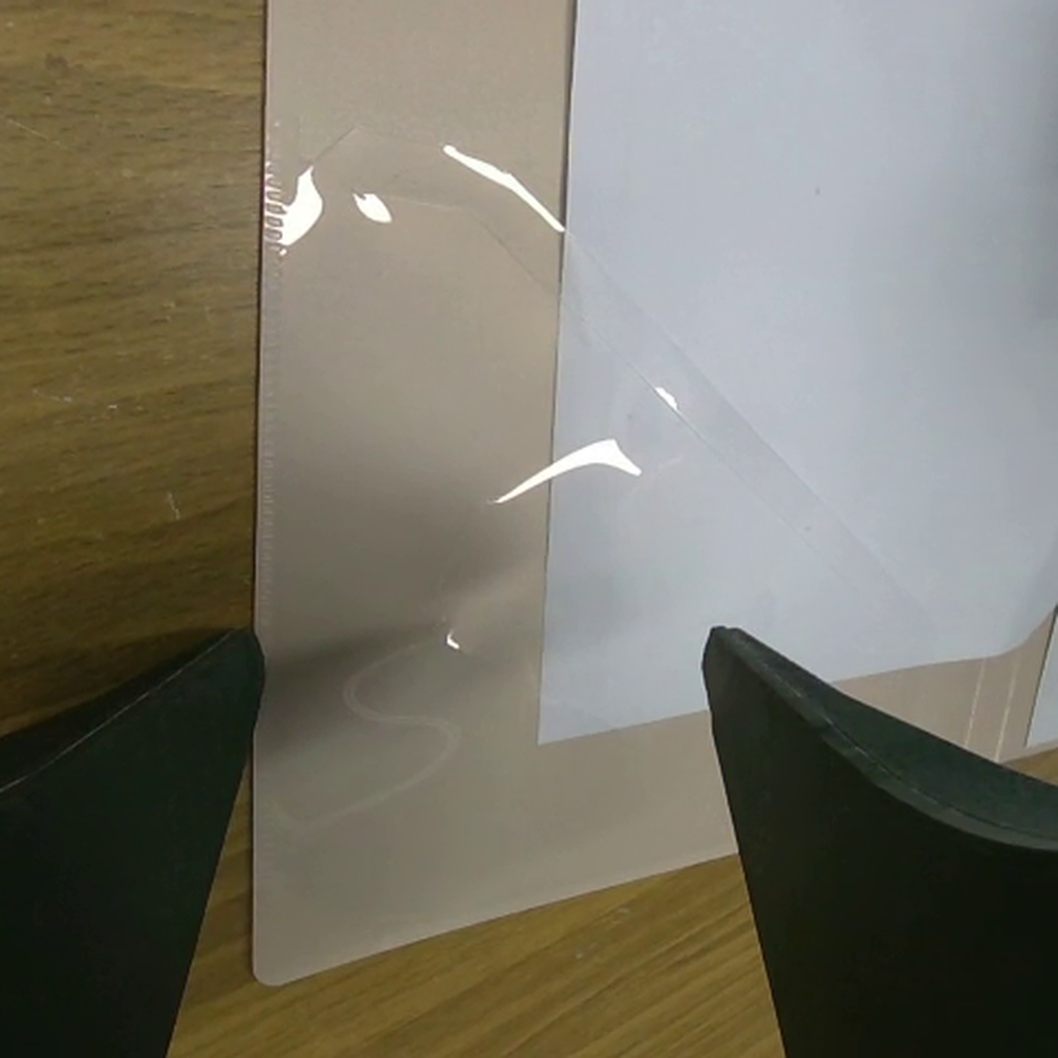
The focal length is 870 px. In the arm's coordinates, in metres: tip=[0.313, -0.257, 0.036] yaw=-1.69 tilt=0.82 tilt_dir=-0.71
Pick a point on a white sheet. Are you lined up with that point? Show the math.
White sheet: pixel (871, 241)
Spot straight below the gripper: (415, 611)
Offset right in the image ≈ 0.123 m
Offset up in the image ≈ 0.076 m
Image right, in the arm's axes = (cos(yaw), sin(yaw)) = (cos(-1.69), sin(-1.69)) = (-0.119, -0.993)
Image up, in the arm's axes = (-sin(yaw), cos(yaw)) = (0.993, -0.119)
Move = offset right × image right + offset up × image up = 0.123 × (-0.119, -0.993) + 0.076 × (0.993, -0.119) = (0.061, -0.131) m
New position = tip + move = (0.313, -0.257) + (0.061, -0.131) = (0.374, -0.388) m
Distance to move = √(0.061² + (-0.131)²) = 0.145 m
Lined up (within 0.02 m)? 0.145 ≥ 0.02, so no
